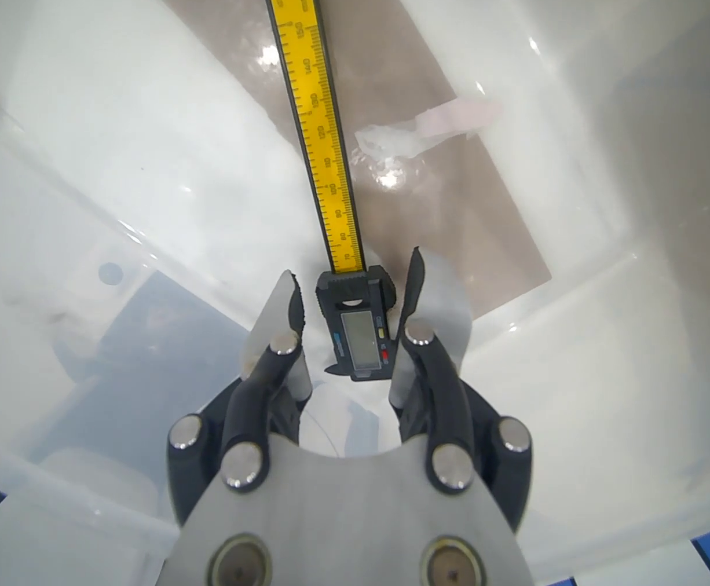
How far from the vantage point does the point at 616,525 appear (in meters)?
0.363

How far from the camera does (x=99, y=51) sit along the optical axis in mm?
87

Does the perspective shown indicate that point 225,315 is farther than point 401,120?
Yes

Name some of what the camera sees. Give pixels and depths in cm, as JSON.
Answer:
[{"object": "brown sheet", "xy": [446, 214], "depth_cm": 12.0}]

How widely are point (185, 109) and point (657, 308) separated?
0.254 m

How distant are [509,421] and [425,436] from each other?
0.023 metres

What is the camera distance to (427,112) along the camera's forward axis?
0.098m

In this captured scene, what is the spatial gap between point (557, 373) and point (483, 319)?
0.247 ft

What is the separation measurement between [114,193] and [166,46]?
6.7 cm

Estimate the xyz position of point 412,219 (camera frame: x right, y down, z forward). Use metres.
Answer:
(0.026, -0.033, 0.122)

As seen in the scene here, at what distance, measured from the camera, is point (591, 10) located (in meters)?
0.077

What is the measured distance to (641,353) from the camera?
6.63 inches

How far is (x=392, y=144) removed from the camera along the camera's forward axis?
0.105m

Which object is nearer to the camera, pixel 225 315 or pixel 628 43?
pixel 628 43

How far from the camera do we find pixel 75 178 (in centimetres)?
11.3

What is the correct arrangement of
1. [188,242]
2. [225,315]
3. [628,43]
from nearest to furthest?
[628,43] → [188,242] → [225,315]

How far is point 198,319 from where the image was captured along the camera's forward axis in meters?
0.154

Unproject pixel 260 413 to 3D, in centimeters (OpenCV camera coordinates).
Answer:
(-2.3, 2.9, 6.8)
